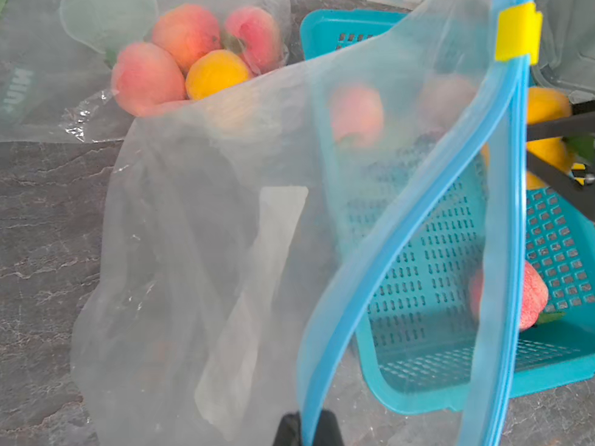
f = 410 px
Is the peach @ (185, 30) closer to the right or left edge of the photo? left
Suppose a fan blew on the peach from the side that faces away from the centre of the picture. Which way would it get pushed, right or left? right
